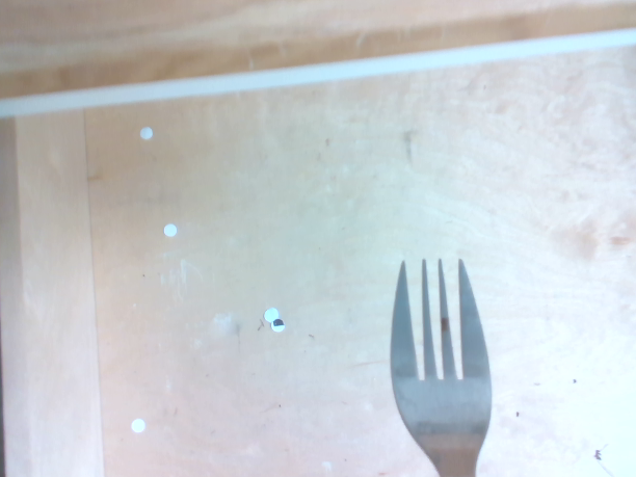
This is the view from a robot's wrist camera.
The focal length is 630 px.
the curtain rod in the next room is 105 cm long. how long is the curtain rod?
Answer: the curtain rod is 105 cm long.
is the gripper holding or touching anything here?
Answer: i can't tell, since no gripper fingers are clearly visible and nothing plainly shows what's being held or touched.
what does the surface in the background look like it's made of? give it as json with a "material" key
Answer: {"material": "wood"}
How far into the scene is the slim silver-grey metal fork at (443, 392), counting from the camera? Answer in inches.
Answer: Approximately 15.0 inches.
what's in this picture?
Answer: a view of a pale wooden surface with a few small white dots on it, a light strip running across the top and the head of a four-pronged fork at the bottom.
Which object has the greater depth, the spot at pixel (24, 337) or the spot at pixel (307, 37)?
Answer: The spot at pixel (24, 337).
